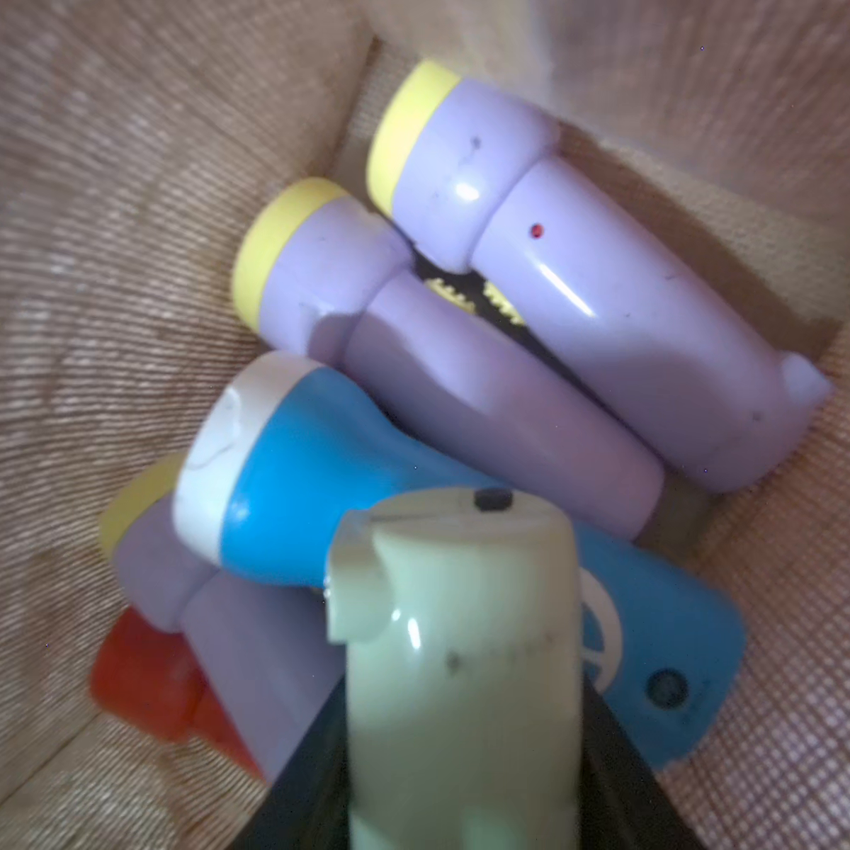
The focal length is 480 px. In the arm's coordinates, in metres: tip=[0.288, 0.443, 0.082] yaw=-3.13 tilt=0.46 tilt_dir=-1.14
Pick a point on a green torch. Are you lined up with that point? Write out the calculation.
Green torch: at (457, 625)
Spot straight below the gripper: (466, 696)
Gap right in the picture ≈ 0.003 m
Gap up in the picture ≈ 0.025 m
Picture right, in the arm's axes = (cos(yaw), sin(yaw)) = (cos(-3.13), sin(-3.13)) = (-1.000, -0.012)
Picture up, in the arm's axes = (-sin(yaw), cos(yaw)) = (0.012, -1.000)
Move = gap right × picture right + gap up × picture up = 0.003 × (-1.000, -0.012) + 0.025 × (0.012, -1.000) = (-0.003, -0.025) m
Goal = tip + move = (0.288, 0.443) + (-0.003, -0.025) = (0.285, 0.418) m
Length of the move = √((-0.003)² + (-0.025)²) = 0.025 m
Lined up (within 0.02 m)? 0.025 ≥ 0.02, so no
